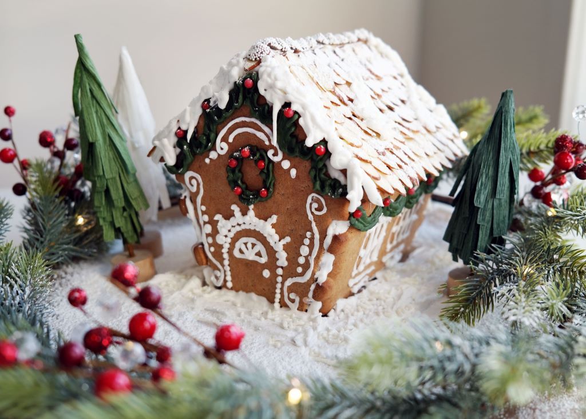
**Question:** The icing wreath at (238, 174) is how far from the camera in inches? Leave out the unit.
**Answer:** 21.4

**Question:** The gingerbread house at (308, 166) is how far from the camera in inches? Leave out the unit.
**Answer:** 20.4

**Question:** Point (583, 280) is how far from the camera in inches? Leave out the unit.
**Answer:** 19.1

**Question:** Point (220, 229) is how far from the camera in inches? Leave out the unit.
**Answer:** 22.4

